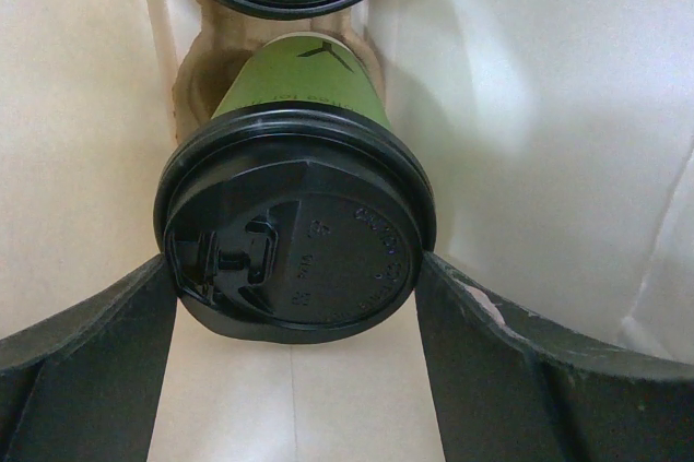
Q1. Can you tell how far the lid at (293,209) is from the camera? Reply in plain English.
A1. The depth of the lid at (293,209) is 12.6 centimetres.

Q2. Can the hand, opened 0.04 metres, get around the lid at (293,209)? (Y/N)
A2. N.

